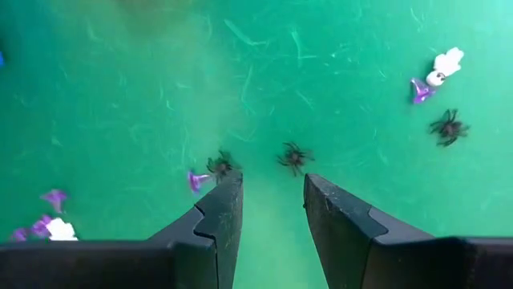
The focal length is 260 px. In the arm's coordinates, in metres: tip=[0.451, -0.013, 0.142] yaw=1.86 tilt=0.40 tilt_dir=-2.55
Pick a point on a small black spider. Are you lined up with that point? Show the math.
Small black spider: at (296, 156)
Going straight down, the gripper lands at: (284, 166)
Gap right in the picture: about 0.011 m
Gap up in the picture: about 0.008 m
Picture right, in the arm's axes = (cos(yaw), sin(yaw)) = (cos(1.86), sin(1.86)) = (-0.285, 0.958)
Picture up, in the arm's axes = (-sin(yaw), cos(yaw)) = (-0.958, -0.285)
Move = gap right * picture right + gap up * picture up = 0.011 * (-0.285, 0.958) + 0.008 * (-0.958, -0.285) = (-0.011, 0.008) m
New position = tip + move = (0.451, -0.013) + (-0.011, 0.008) = (0.440, -0.005) m
Length of the move = sqrt((-0.011)^2 + 0.008^2) = 0.014 m
Lined up (within 0.02 m)? 0.014 < 0.02, so yes
